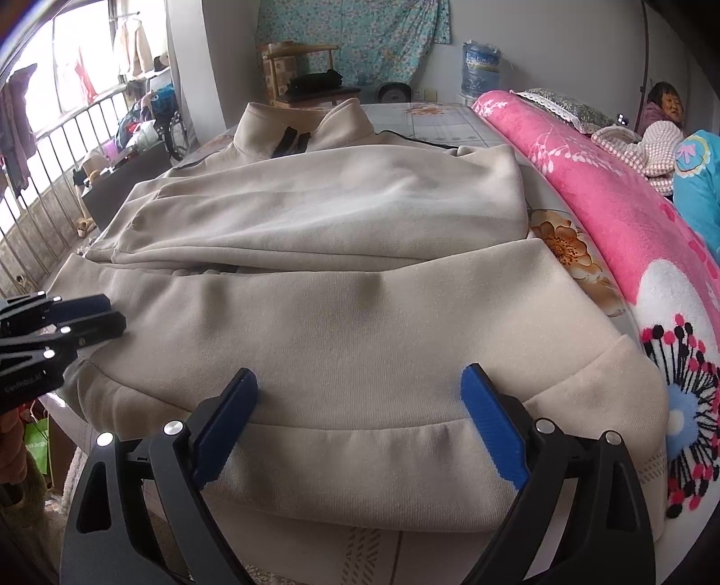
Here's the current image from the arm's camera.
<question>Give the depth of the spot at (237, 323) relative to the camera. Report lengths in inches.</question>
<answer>5.4 inches.</answer>
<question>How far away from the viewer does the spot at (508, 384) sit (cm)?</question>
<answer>10.1 centimetres.</answer>
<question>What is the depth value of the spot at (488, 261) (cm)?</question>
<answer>13.7 centimetres.</answer>
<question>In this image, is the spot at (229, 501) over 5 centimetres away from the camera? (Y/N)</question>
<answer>Y.</answer>
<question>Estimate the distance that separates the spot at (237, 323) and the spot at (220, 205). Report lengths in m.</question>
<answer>0.146 metres.</answer>
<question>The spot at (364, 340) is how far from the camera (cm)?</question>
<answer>12.9 centimetres.</answer>
